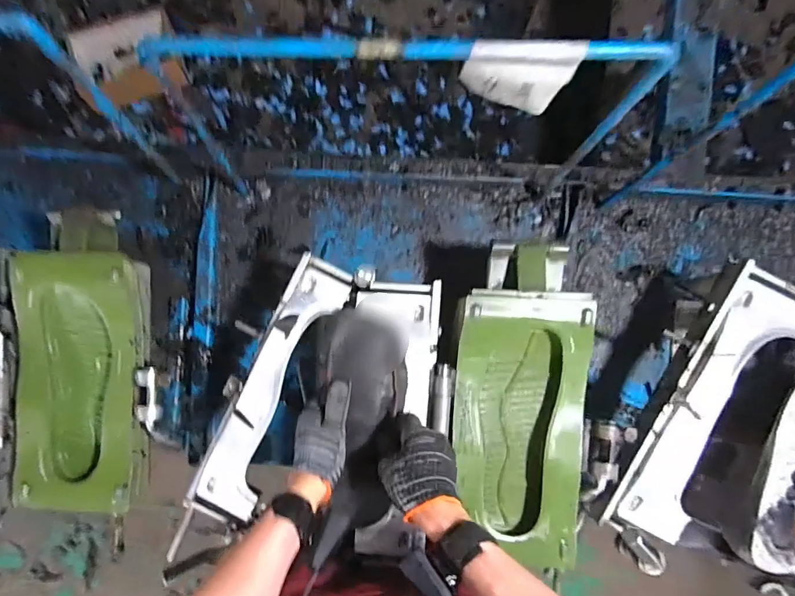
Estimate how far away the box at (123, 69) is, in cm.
146.1
